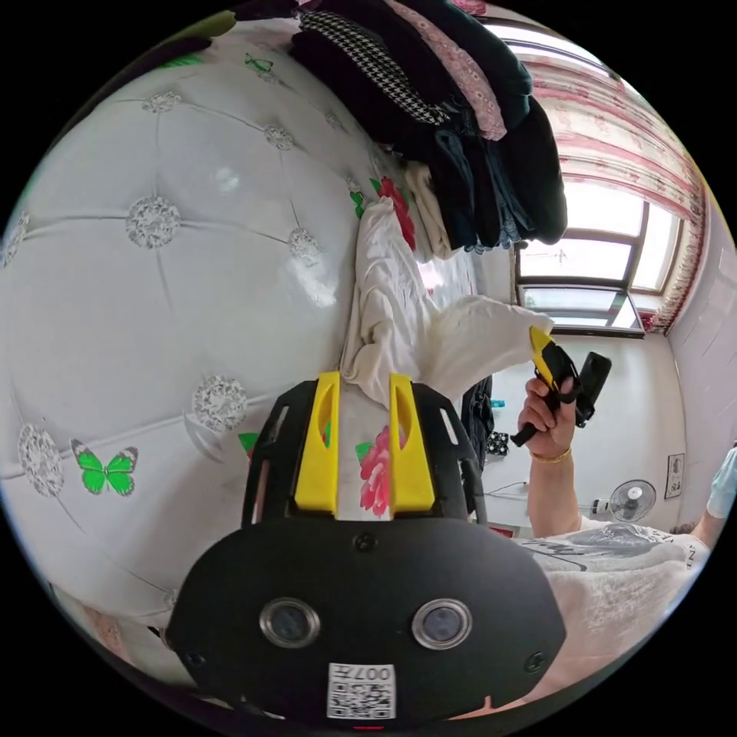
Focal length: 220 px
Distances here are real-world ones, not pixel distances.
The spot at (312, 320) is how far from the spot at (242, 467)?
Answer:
Approximately 6.3 inches
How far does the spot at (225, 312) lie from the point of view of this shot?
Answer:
Approximately 5.6 inches
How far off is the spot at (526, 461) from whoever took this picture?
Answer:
Approximately 77.7 inches
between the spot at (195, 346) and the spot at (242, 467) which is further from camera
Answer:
The spot at (242, 467)
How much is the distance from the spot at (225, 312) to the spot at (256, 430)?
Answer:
Approximately 4.0 inches
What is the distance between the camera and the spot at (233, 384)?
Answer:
Approximately 5.9 inches
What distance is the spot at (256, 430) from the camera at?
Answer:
Approximately 6.6 inches
